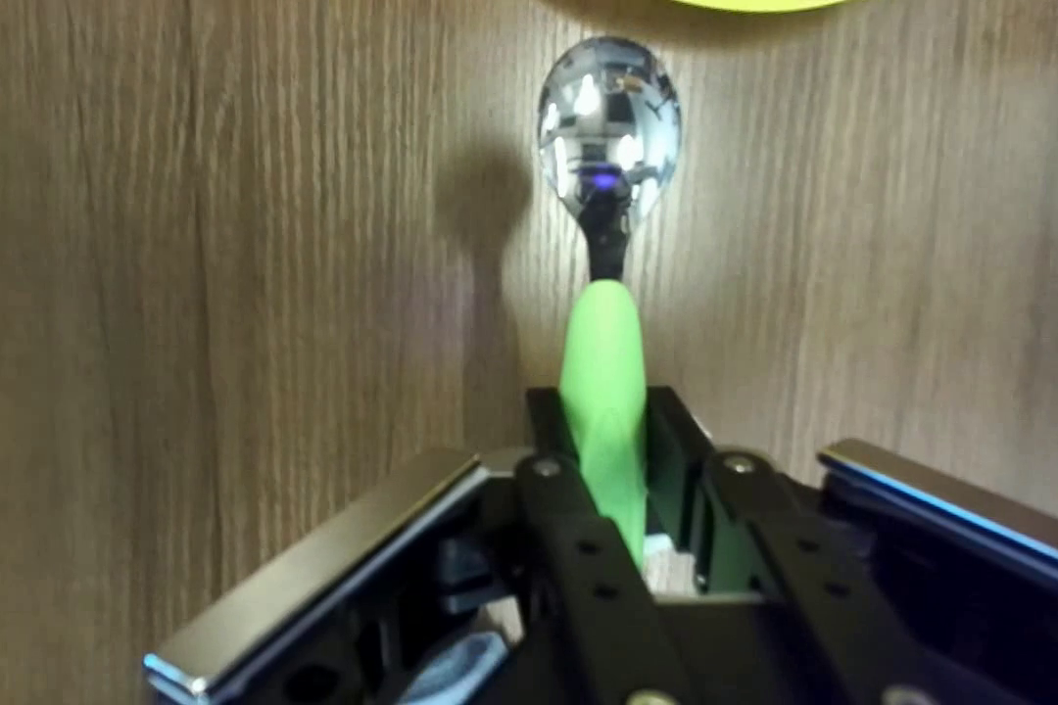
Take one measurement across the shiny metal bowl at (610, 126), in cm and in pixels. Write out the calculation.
Real size ≈ 3.0 cm
Edges: (540, 158), (677, 158)
Size in pixels = 677 - 540 = 137 px
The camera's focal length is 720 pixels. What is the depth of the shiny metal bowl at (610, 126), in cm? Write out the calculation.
Depth = focal length * real size / size in pixels = 720 * 3.0 / 137 = 15.8 cm
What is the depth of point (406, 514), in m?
0.110
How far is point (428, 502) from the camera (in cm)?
11.3
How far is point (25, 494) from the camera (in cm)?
22.3
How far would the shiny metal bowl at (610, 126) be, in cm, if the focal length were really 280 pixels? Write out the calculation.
Depth = focal length * real size / size in pixels = 280 * 3.0 / 137 = 6.1 cm
